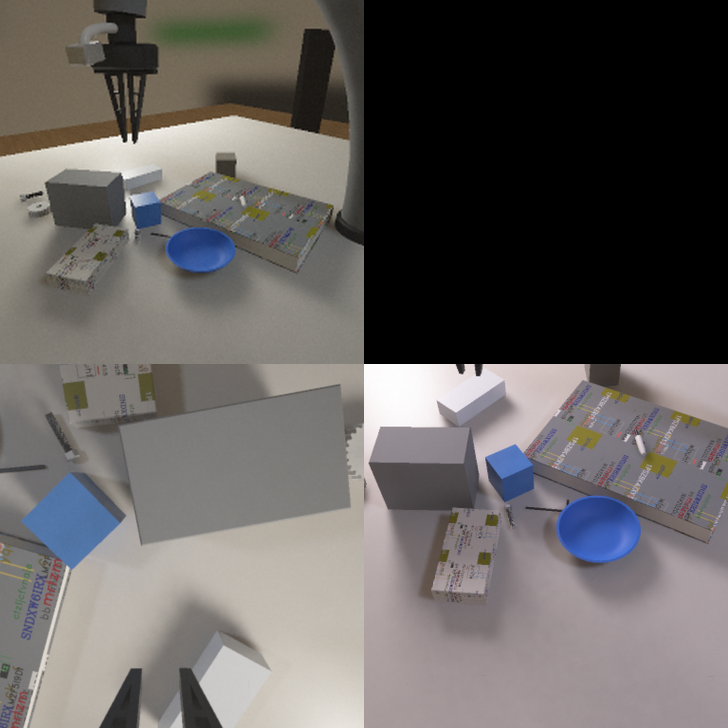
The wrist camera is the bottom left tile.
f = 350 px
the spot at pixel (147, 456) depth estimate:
0.163 meters.
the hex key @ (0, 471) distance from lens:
0.235 meters.
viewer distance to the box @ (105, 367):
0.208 meters.
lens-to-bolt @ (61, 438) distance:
0.229 meters.
